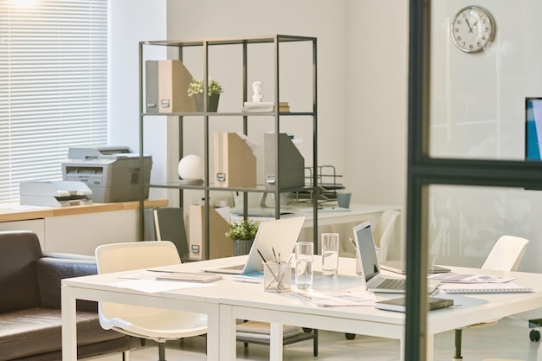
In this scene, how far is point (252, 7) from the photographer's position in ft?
32.2

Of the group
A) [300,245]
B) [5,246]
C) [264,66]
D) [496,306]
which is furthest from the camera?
[264,66]

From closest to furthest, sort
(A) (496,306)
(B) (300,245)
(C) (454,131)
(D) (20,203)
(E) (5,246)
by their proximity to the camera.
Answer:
(C) (454,131)
(A) (496,306)
(B) (300,245)
(E) (5,246)
(D) (20,203)

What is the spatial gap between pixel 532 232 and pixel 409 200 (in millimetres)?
1170

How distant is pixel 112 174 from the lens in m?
8.43

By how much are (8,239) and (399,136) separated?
176 inches

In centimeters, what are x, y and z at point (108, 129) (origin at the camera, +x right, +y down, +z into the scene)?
(-115, -36, 950)

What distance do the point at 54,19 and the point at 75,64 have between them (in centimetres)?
38

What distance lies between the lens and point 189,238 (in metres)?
8.77

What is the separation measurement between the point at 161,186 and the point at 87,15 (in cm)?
149

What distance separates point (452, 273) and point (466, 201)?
0.85 metres

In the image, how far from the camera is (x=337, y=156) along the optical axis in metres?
11.0

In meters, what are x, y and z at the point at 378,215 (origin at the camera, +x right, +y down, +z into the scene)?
(0.77, 0.25, 9.62)

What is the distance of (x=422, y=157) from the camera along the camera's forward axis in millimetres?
2033

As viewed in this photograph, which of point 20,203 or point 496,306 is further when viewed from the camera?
point 20,203

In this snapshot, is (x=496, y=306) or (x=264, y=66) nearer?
(x=496, y=306)

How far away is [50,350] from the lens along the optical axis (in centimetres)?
608

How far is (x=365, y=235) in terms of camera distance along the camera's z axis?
4.84 m

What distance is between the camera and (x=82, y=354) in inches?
247

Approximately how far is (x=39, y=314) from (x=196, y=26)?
3.34m

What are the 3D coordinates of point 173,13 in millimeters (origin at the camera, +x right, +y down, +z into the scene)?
(-662, -1136, 9125)

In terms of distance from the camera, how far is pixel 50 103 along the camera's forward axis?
8.95 m
